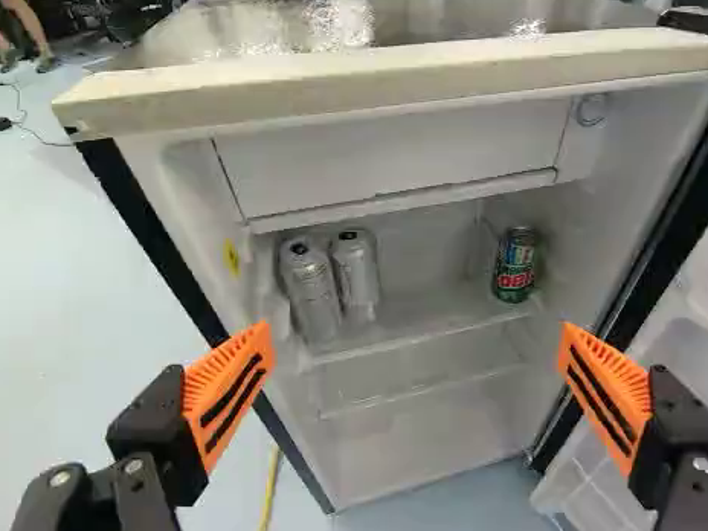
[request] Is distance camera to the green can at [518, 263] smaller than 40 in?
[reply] yes
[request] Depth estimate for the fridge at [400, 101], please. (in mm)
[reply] 220 mm
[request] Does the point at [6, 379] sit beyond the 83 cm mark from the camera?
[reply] yes
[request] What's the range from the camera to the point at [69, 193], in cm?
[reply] 183.4 cm
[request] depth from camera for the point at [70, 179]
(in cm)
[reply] 193.6 cm
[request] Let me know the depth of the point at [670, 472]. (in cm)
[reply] 9.4 cm
